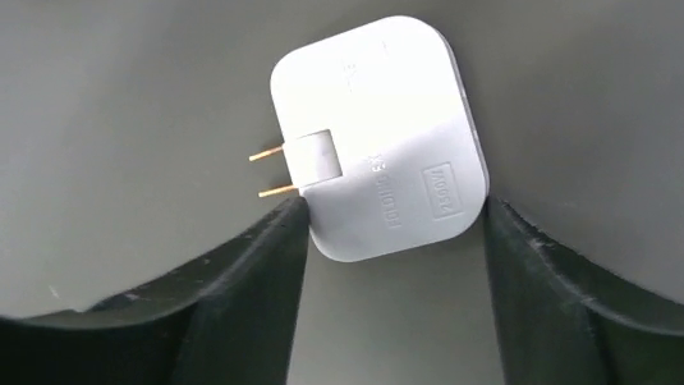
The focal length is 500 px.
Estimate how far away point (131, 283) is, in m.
0.18
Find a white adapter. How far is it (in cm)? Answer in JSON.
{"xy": [381, 147], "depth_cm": 14.3}
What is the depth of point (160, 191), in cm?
17.8
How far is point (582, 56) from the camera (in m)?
0.14
